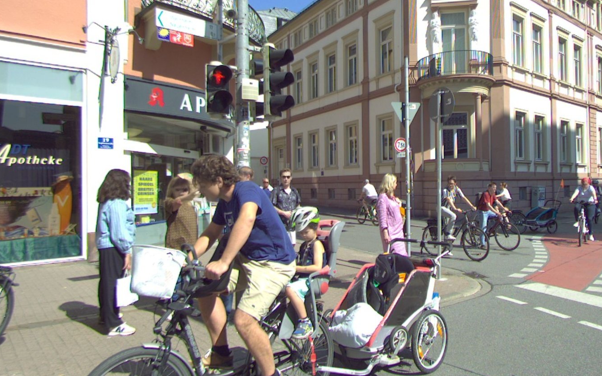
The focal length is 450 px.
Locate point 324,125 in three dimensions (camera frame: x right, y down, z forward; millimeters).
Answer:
(1431, -3577, 26363)

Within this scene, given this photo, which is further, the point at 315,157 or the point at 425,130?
the point at 315,157

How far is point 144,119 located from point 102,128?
1.95 meters

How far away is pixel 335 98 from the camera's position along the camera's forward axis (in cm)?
2517

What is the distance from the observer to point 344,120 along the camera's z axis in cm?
2442

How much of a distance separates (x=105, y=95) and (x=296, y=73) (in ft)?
18.3

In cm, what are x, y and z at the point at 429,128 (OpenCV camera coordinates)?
(570, -252, 1938)

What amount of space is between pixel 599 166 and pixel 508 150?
10.7 metres

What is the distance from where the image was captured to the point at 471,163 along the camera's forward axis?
17.9 m

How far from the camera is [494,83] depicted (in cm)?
1871

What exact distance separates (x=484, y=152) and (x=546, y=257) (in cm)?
1049

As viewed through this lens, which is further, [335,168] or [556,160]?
[335,168]

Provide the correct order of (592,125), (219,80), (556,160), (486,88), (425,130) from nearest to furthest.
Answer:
(219,80)
(486,88)
(425,130)
(556,160)
(592,125)

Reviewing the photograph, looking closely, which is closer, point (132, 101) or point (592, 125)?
point (132, 101)

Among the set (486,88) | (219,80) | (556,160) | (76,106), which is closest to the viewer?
(219,80)

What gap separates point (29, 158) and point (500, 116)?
1715 centimetres

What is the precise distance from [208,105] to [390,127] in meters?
19.6

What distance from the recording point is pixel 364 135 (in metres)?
22.6

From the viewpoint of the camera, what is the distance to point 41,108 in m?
9.13

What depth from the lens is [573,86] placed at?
23227mm

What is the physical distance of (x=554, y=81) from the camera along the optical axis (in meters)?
21.7

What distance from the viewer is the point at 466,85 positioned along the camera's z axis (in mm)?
17829

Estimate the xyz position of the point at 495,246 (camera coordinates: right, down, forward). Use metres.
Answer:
(4.88, 1.41, 10.85)
